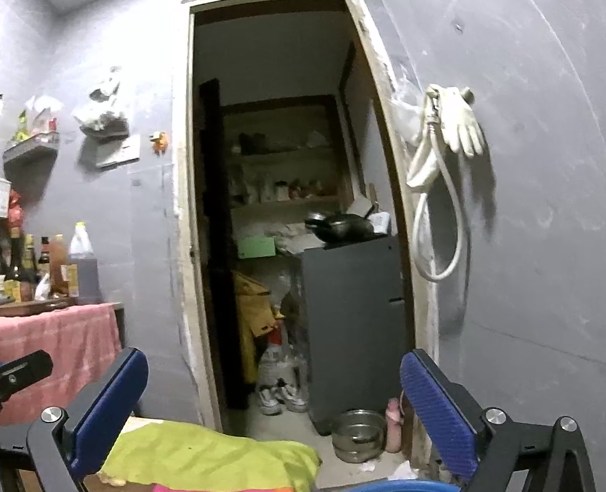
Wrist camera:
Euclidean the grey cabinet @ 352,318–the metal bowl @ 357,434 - 18.9 inches.
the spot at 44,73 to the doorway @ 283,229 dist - 71.9 inches.
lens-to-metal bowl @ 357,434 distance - 39.5 inches.
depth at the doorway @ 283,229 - 85.1 inches.
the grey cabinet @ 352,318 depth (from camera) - 48.3 inches.
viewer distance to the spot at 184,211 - 34.2 inches.
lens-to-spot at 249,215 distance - 84.1 inches.
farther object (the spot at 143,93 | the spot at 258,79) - The spot at 258,79.
